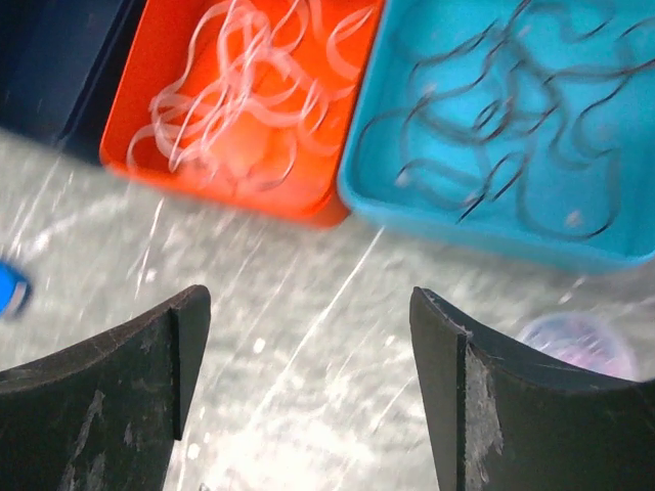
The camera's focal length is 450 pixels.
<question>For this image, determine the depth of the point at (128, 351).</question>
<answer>93 mm.</answer>
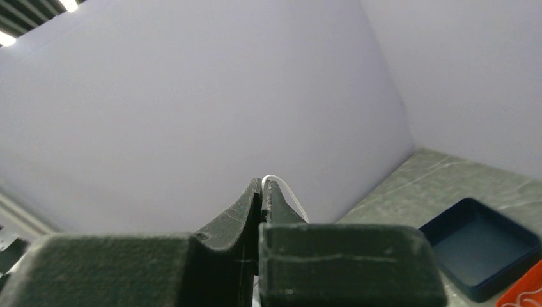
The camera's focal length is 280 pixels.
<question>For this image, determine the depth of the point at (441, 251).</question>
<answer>692 mm.</answer>
